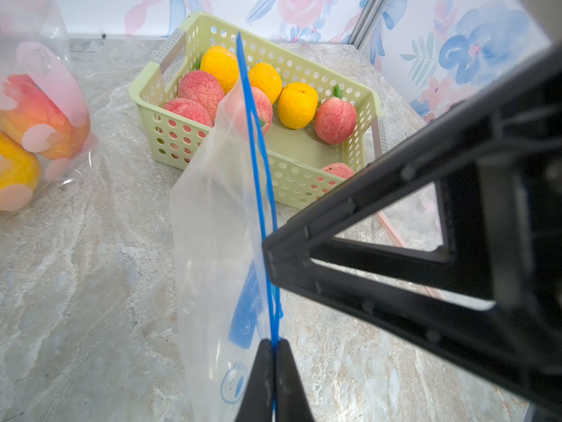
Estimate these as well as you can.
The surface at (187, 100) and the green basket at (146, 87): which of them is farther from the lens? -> the surface at (187, 100)
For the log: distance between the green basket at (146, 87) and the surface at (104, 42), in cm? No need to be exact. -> roughly 22cm
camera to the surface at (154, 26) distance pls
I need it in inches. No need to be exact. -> roughly 17in
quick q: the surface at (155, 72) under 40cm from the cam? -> yes
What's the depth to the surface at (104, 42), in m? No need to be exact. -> roughly 0.36m
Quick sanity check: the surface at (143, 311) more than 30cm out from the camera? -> no
